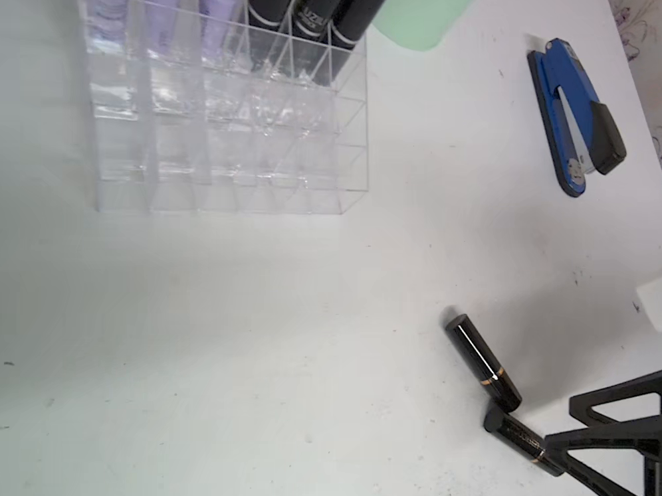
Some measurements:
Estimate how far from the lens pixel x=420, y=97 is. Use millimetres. 394 millimetres.
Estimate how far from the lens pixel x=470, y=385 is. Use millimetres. 324 millimetres.
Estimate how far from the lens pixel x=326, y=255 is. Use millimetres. 307 millimetres.
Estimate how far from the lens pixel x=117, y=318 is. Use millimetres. 243 millimetres.
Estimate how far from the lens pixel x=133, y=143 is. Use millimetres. 274 millimetres.
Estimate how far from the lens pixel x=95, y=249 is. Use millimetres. 251 millimetres.
